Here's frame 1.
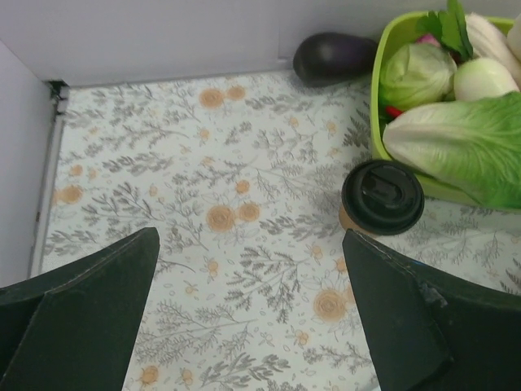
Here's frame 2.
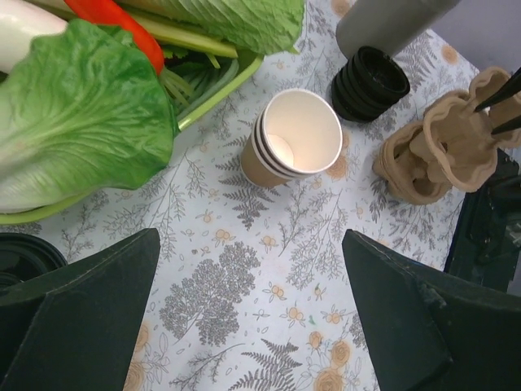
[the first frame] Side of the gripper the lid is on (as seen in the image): right
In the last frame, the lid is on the left.
